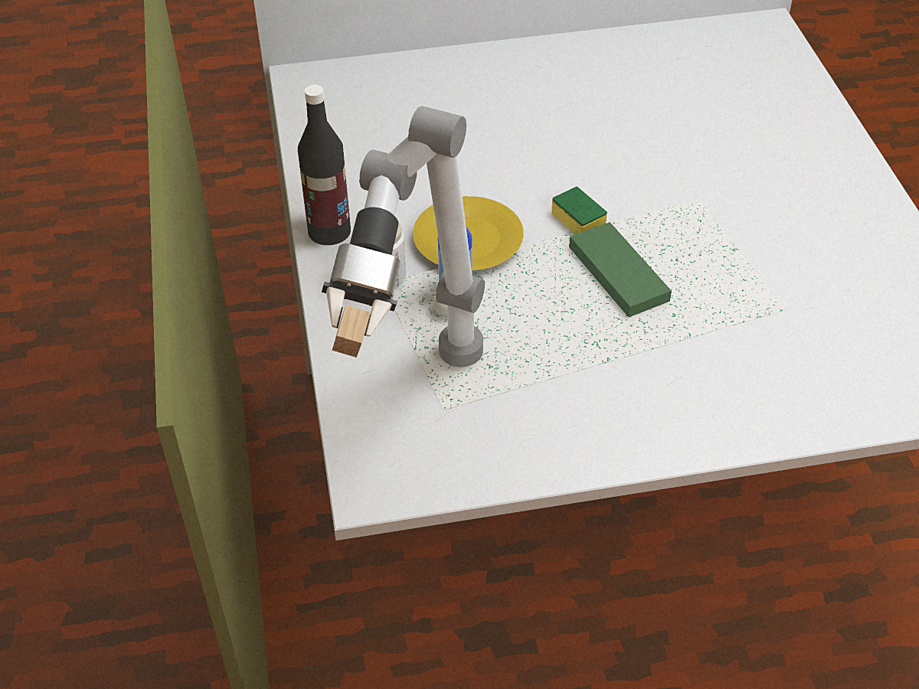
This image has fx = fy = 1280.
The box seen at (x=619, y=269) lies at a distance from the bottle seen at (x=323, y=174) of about 0.52 meters.
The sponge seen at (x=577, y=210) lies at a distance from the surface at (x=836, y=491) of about 1.20 meters.
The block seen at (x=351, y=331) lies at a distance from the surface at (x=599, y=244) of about 0.76 meters.
